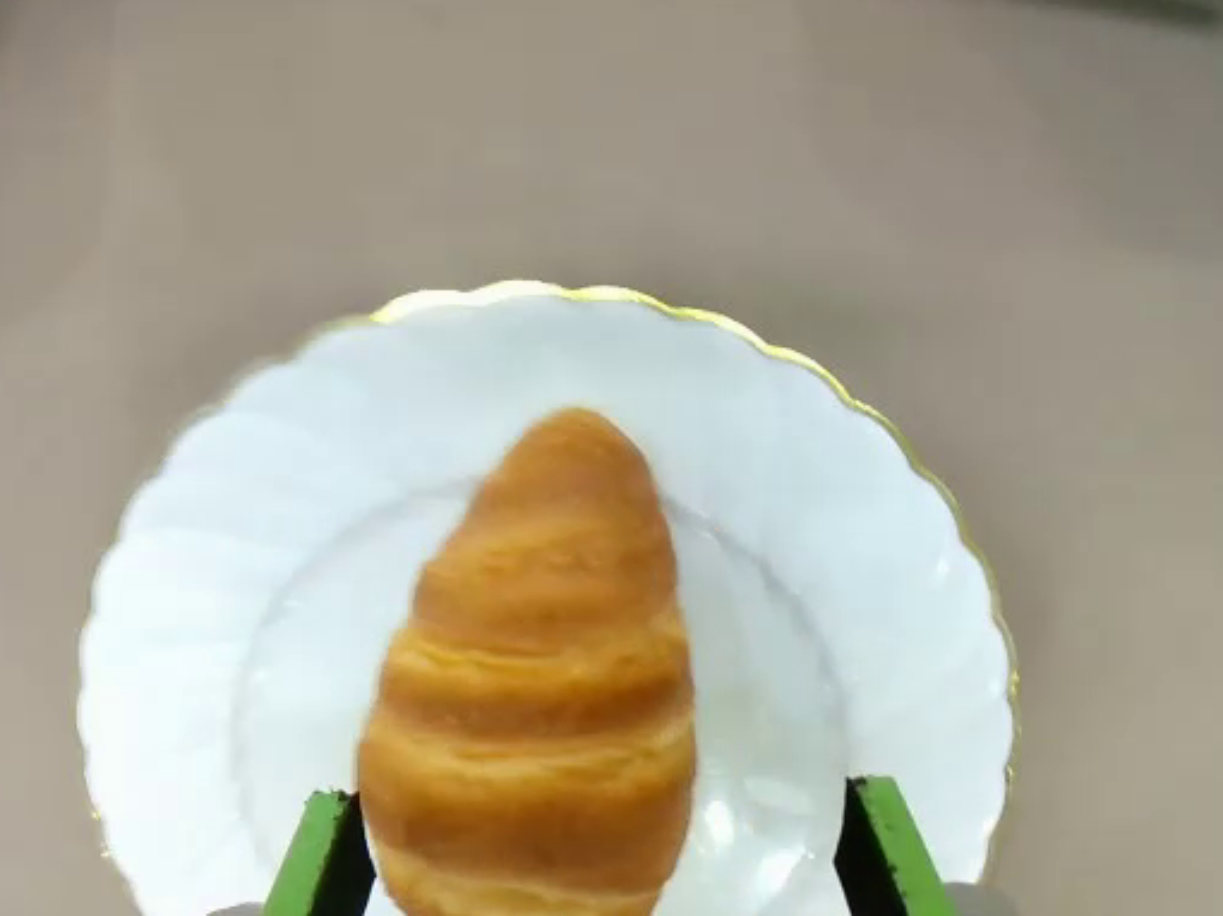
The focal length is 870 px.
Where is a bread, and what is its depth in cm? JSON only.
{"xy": [533, 744], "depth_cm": 15.1}
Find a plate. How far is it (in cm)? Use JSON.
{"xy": [181, 672], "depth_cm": 18.8}
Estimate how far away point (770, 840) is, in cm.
19.4
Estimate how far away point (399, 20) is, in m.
0.161
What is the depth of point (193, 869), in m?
0.201
